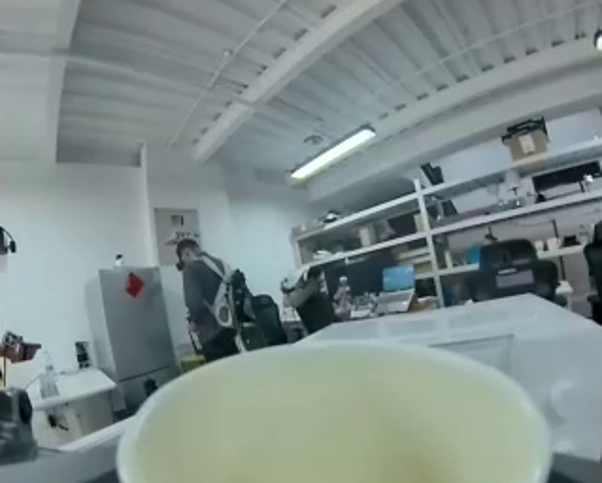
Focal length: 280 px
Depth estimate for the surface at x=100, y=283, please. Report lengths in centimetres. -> 185.5 cm.
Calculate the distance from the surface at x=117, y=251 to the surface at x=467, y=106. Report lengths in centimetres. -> 390.9 cm.
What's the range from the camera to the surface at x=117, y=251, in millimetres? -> 2496 mm.
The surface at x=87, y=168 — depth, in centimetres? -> 249.6 cm.
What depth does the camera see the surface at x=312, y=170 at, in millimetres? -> 3252 mm.
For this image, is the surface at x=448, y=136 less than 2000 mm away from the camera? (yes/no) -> No.
